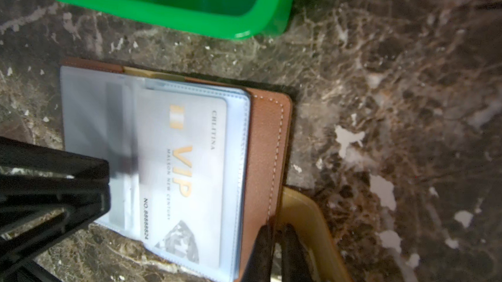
1. From the camera's view, which way, left or right, would the gripper need to slide to meet the white VIP credit card @ column 184, row 171?
left
2. From the camera's view, to sweep the grey-striped card @ column 117, row 123 away from the gripper, do you sweep to the right?
no
